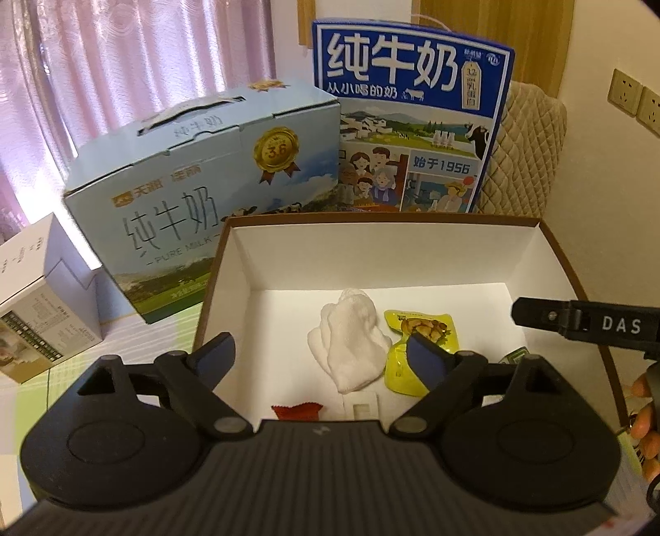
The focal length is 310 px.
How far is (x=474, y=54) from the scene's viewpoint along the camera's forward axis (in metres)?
0.248

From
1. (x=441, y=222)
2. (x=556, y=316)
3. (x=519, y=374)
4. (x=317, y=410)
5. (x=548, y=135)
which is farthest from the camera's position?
(x=548, y=135)

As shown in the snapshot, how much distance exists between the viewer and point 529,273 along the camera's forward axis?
0.314 meters

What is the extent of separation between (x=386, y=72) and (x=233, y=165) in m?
0.197

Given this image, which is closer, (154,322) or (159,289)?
(159,289)

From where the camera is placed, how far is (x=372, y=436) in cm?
5.6

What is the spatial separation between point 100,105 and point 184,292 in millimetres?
1033

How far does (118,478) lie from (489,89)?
16.04 inches

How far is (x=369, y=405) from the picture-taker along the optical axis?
25.7 cm

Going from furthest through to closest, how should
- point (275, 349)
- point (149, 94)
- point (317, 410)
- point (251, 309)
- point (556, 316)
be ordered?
point (149, 94) > point (251, 309) > point (275, 349) > point (317, 410) > point (556, 316)

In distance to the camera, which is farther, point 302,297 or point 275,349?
point 302,297

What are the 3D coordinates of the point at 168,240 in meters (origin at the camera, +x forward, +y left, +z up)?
(0.277, 0.152, 0.021)

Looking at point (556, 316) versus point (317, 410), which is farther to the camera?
point (317, 410)

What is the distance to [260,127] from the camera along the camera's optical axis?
252mm

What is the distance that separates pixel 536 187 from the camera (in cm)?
62.5

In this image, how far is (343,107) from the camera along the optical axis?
330mm

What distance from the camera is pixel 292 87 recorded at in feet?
0.983

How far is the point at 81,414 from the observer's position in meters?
0.049

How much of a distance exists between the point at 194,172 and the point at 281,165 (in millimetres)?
87

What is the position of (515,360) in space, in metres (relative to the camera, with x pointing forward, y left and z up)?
(0.240, -0.183, -0.094)

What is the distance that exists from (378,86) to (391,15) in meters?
0.206

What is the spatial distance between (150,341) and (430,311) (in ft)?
1.118

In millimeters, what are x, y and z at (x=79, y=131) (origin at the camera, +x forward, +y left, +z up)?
(813, 927, 500)
